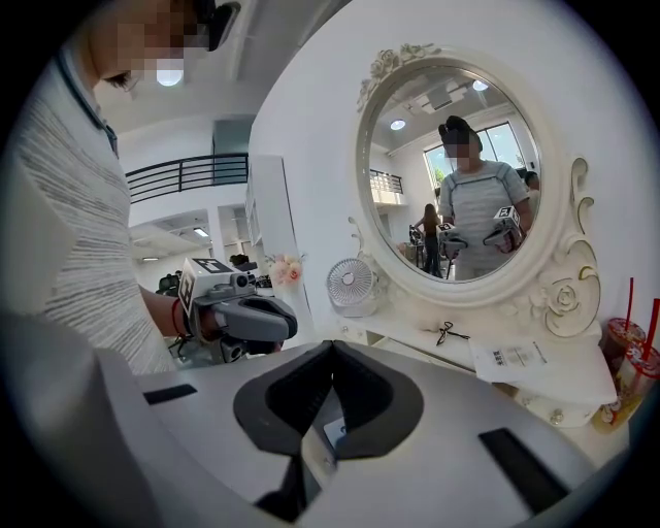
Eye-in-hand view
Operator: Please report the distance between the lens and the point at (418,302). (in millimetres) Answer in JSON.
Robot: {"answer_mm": 391}
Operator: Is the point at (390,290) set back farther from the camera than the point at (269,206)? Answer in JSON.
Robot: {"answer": false}
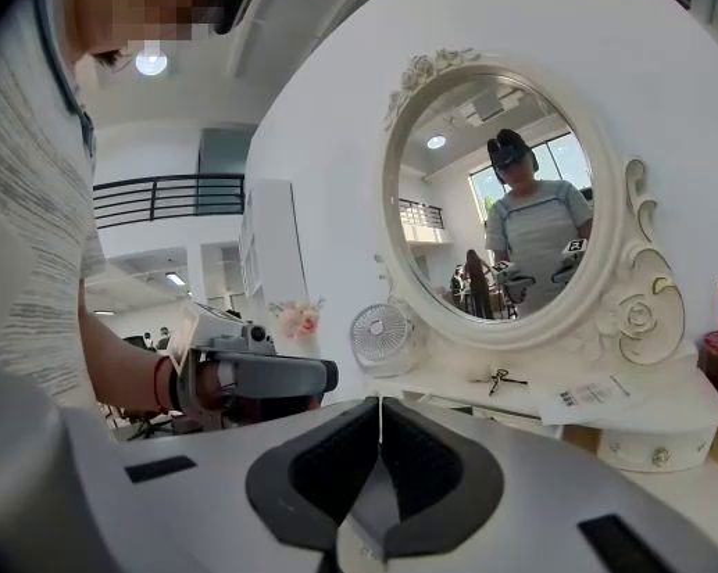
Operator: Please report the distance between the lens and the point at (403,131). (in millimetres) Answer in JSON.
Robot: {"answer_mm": 493}
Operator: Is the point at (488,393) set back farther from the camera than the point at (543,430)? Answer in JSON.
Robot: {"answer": true}
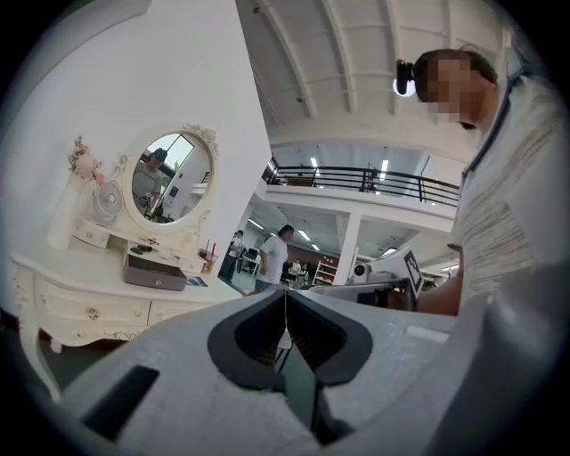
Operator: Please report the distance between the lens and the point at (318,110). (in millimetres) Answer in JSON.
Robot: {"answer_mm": 4066}
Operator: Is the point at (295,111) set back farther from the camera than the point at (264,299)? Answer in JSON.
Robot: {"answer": true}
